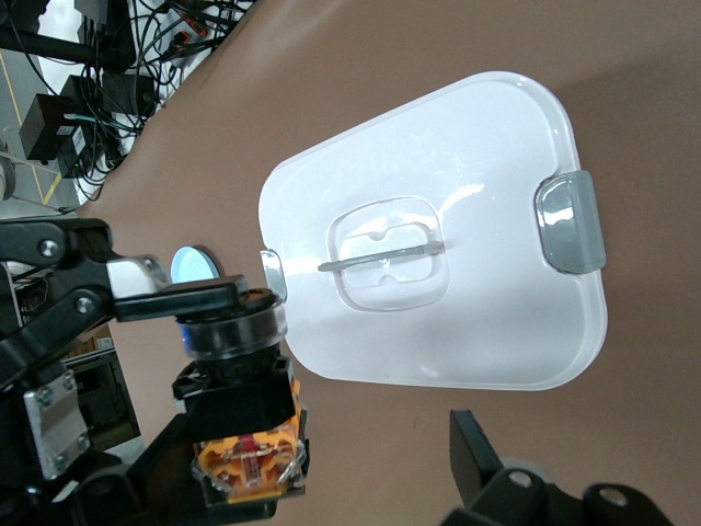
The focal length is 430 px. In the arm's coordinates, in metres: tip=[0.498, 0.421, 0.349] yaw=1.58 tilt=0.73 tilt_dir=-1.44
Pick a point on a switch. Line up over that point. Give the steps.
Switch: at (243, 421)
Going straight down, the gripper lands at: (513, 305)
Error right in the picture ≈ -0.014 m
Error up in the picture ≈ 0.006 m (measured in the arm's xy plane; from this camera angle, the point appears below the landing spot)
Picture right, in the arm's axes = (cos(yaw), sin(yaw)) = (cos(1.58), sin(1.58)) = (-0.009, 1.000)
Picture up, in the arm's axes = (-sin(yaw), cos(yaw)) = (-1.000, -0.009)
Move = error right * picture right + error up * picture up = -0.014 * (-0.009, 1.000) + 0.006 * (-1.000, -0.009) = (-0.006, -0.014) m
Target = tip + move = (0.498, 0.421) + (-0.006, -0.014) = (0.492, 0.407) m
Distance to move = sqrt((-0.006)^2 + (-0.014)^2) = 0.015 m
Lined up to begin with (within 0.02 m)? 0.015 < 0.02, so yes
